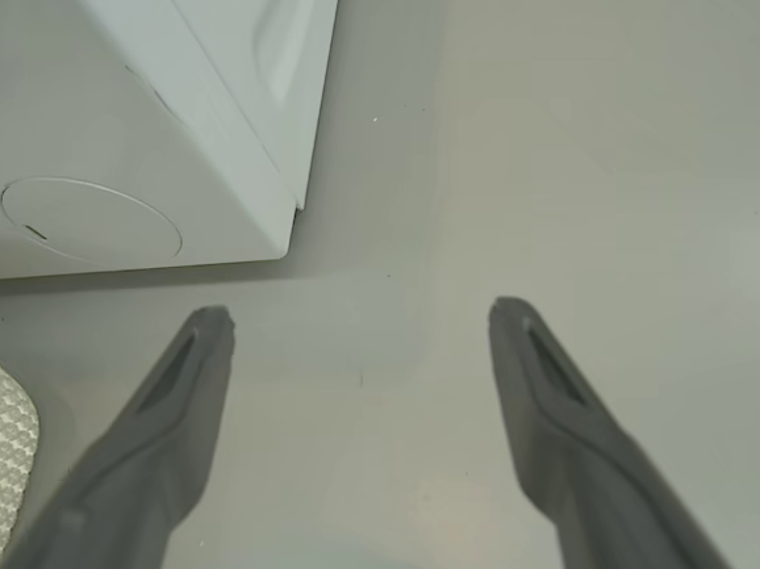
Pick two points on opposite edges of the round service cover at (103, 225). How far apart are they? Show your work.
Actual size ~ 10.9 cm
Opposite edges: (2, 198), (181, 247)
Size in pixels = sqrt((181 - 2)**2 + (247 - 198)**2) = 186 px
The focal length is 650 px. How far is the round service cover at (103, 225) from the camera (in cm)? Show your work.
Depth = focal length * actual size / size in pixels = 650 * 10.9 / 186 = 38.1 cm
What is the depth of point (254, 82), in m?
0.389
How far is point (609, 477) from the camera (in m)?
0.073
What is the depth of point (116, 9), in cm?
27.0
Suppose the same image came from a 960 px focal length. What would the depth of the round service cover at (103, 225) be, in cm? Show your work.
Depth = focal length * actual size / size in pixels = 960 * 10.9 / 186 = 56.3 cm
